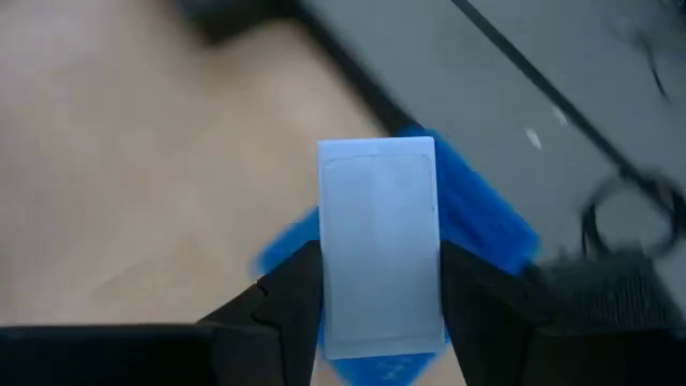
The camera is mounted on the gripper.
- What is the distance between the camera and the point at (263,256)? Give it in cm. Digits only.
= 20.7
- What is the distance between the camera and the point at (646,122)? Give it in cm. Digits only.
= 126.7
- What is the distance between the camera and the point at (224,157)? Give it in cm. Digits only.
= 27.7
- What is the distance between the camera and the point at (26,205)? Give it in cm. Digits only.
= 24.7
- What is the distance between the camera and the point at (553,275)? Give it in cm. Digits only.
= 28.0
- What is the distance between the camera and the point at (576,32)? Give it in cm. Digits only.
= 136.8
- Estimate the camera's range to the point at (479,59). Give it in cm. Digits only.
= 122.4
